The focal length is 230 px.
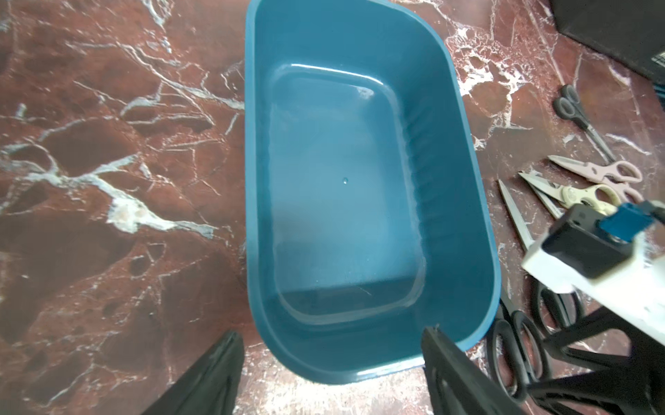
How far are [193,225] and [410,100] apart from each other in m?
0.218

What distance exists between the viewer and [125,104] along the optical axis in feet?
0.565

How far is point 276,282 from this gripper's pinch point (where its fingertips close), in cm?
8.8

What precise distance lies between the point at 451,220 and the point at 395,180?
6.1 centimetres

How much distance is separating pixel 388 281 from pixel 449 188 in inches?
3.49

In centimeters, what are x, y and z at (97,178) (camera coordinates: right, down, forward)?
(-15.8, -1.7, 15.6)

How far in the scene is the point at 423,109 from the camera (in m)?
0.215

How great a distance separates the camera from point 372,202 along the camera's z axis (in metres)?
0.213

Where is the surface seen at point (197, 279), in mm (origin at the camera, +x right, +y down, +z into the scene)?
(-93, 48, 161)

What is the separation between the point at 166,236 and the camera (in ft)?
0.528

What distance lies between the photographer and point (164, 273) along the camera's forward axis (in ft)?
0.511

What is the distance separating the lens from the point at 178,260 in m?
0.160

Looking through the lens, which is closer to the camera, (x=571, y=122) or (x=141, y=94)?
(x=141, y=94)

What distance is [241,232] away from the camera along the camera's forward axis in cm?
17.7

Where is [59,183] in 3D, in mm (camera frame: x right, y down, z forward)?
(-176, -13, 150)

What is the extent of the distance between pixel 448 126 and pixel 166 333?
9.74 inches

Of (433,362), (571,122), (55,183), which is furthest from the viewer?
(571,122)

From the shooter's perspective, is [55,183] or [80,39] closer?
[55,183]

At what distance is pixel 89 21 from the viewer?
0.178 metres

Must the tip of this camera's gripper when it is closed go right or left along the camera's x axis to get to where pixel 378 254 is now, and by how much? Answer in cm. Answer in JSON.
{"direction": "right", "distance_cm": 4.0}

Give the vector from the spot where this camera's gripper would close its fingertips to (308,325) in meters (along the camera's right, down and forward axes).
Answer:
(-0.018, 0.032, 0.074)

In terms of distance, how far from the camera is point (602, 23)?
15.37 inches

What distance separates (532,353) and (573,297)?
0.087 metres

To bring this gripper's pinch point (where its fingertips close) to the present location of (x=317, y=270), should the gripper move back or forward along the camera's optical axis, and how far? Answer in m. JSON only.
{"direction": "forward", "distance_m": 0.090}

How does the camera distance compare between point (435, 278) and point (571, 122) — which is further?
point (571, 122)

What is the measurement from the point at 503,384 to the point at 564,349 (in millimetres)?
62

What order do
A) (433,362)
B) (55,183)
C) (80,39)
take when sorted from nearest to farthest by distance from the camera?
1. (433,362)
2. (55,183)
3. (80,39)
